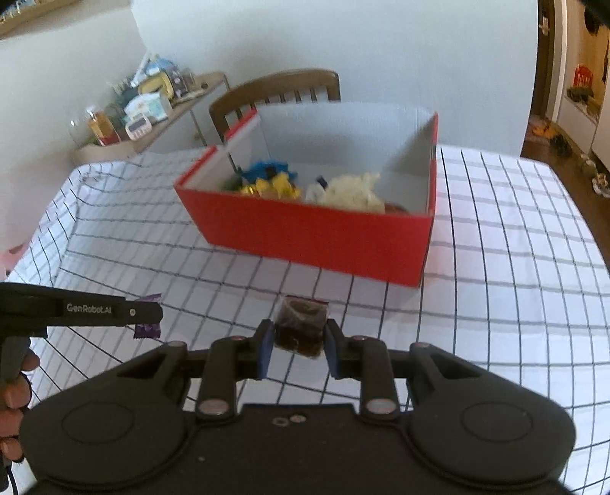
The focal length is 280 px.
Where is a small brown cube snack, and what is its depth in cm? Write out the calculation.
Pixel: (301, 318)
Endpoints: (295, 352), (305, 298)
Span in pixels = sqrt((305 - 295)^2 + (352 - 298)^2) = 55 px
True span ≈ 2.8 cm
Distance = focal length * true span / span in pixels = 280 * 2.8 / 55 = 14.3 cm
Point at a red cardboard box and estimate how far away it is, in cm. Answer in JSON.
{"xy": [329, 139], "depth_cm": 40.7}
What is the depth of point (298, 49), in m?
0.86
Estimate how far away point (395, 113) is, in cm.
33.2
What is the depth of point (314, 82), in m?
0.82
